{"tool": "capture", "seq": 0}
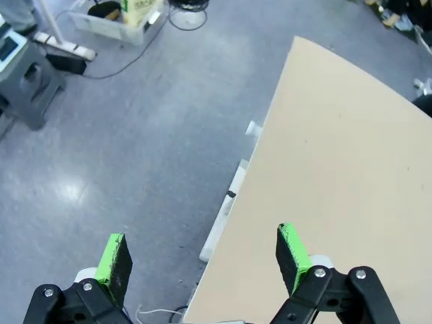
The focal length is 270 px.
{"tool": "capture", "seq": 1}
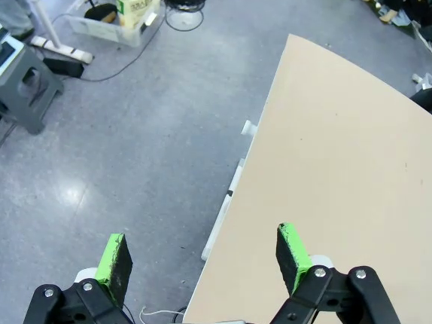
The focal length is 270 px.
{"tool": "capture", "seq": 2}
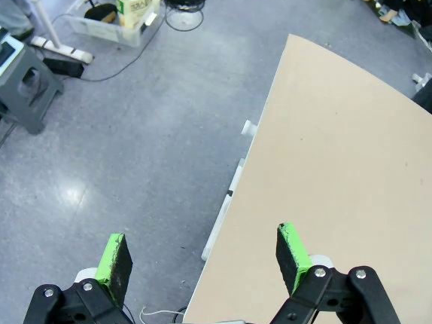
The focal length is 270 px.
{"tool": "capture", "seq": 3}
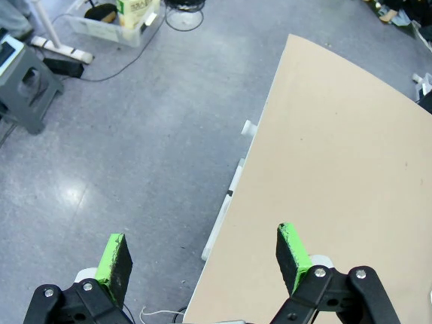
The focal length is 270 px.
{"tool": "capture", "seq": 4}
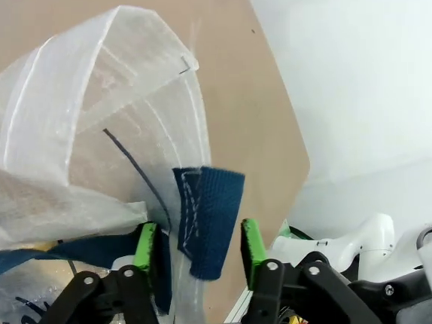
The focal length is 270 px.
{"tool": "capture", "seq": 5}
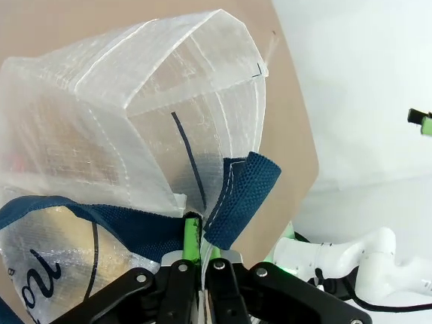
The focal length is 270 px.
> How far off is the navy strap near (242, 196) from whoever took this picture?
Approx. 0.14 meters.
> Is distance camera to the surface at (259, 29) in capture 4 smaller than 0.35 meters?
No.
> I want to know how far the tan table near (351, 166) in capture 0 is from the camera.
Approx. 0.44 meters.
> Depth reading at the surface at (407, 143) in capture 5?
Approx. 0.98 meters.
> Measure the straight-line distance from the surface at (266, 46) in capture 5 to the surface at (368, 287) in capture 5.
Approx. 0.65 meters.
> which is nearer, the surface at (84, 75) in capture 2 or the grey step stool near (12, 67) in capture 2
The grey step stool near (12, 67) in capture 2.
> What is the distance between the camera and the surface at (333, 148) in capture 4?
Approx. 1.20 meters.
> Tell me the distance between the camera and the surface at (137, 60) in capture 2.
Approx. 1.54 meters.
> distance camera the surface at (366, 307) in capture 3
Approx. 0.07 meters.
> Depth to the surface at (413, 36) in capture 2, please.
Approx. 1.95 meters.
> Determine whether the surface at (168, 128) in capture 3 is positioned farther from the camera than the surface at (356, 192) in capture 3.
Yes.
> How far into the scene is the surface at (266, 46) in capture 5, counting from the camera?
Approx. 0.62 meters.
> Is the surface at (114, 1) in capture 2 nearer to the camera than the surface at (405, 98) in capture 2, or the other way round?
The surface at (405, 98) in capture 2.
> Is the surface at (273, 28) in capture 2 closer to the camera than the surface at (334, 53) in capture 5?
No.
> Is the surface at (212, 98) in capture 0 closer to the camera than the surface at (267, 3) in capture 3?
Yes.
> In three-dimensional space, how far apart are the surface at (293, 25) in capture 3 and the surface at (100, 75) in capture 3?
Approx. 1.35 meters.
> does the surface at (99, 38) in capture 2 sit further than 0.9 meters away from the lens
Yes.
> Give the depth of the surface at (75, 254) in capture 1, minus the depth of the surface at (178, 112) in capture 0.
-0.25 meters.
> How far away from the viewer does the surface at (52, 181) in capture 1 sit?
Approx. 1.30 meters.
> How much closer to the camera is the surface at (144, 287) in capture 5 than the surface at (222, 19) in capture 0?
1.60 meters.
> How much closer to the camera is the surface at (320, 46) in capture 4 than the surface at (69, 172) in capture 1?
0.27 meters.
